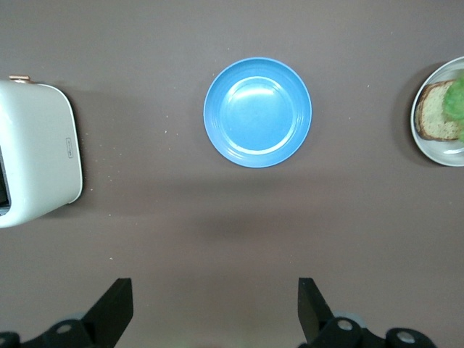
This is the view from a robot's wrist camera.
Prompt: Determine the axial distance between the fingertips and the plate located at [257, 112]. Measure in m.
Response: About 0.385 m

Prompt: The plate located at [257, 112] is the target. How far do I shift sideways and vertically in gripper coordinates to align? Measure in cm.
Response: Right: 5.3 cm; up: 15.3 cm

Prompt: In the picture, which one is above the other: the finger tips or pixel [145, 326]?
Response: The finger tips

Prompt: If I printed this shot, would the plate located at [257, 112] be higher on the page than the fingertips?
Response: Yes

